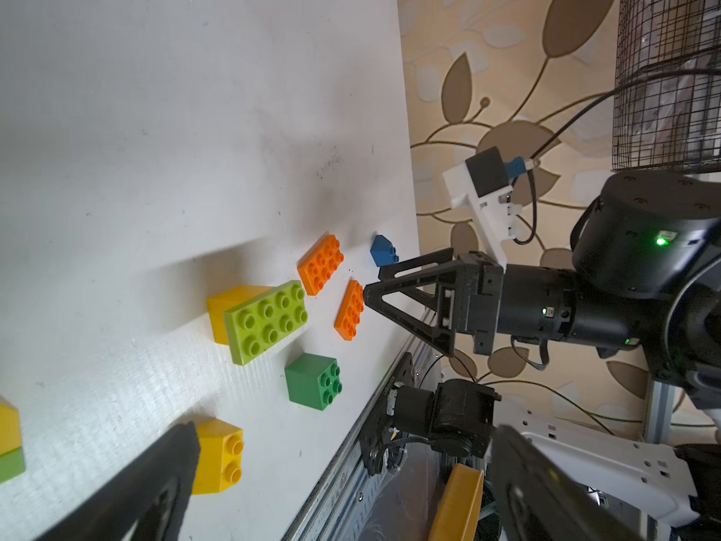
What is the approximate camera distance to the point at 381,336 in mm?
463

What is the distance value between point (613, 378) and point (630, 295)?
1.777 ft

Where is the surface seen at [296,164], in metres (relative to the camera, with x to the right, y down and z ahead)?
(-0.062, -0.095, 0.286)

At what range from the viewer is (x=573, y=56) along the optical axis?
0.510 metres

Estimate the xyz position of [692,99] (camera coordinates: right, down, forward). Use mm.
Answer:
(378, -183, 367)

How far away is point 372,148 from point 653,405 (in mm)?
677

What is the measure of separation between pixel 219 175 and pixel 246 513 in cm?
24.5

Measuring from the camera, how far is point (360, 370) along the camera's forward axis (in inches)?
15.97

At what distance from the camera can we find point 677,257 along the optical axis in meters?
0.199

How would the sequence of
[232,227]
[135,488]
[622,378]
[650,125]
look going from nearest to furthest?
[135,488] → [232,227] → [650,125] → [622,378]

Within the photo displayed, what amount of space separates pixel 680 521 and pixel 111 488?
0.511m

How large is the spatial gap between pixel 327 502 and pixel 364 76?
0.491 meters

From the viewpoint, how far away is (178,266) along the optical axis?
0.607ft

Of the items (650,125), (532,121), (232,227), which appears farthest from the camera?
(532,121)

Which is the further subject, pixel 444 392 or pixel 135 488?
pixel 444 392

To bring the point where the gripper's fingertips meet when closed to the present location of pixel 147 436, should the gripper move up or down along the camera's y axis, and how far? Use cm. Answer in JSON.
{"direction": "down", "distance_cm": 4.1}

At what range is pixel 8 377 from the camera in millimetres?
120

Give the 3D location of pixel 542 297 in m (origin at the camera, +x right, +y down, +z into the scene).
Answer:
(0.146, 0.021, 0.252)

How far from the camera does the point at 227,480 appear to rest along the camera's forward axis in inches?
7.22

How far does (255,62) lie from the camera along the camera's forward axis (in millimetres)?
238

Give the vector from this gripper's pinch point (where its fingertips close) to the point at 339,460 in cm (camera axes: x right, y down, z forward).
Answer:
(-2.0, 15.9, 25.8)

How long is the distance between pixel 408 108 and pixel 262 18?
448 millimetres

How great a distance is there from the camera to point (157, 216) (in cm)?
17.3

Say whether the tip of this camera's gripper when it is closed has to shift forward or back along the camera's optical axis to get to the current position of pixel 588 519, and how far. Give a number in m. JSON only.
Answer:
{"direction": "back", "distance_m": 0.032}

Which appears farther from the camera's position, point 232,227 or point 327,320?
point 327,320

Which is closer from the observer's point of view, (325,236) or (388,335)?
(325,236)

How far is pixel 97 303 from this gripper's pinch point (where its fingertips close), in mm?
145
